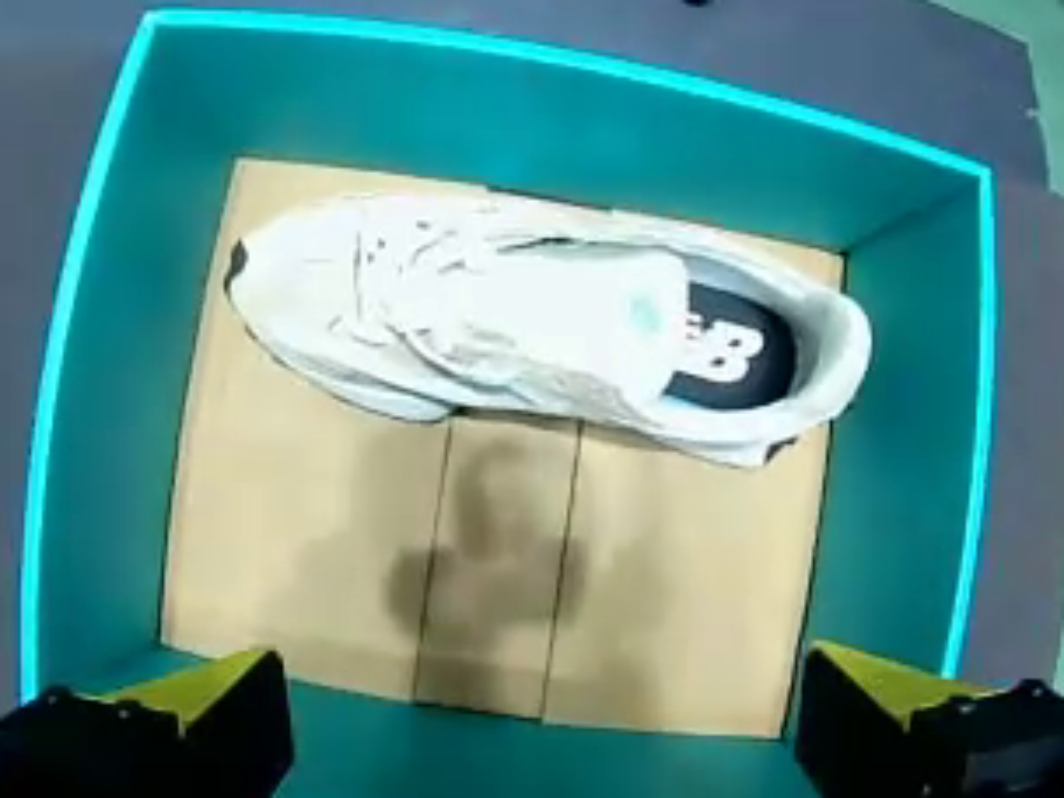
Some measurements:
Measure the width of the shoe from the image. Use meters. Number only.
0.089
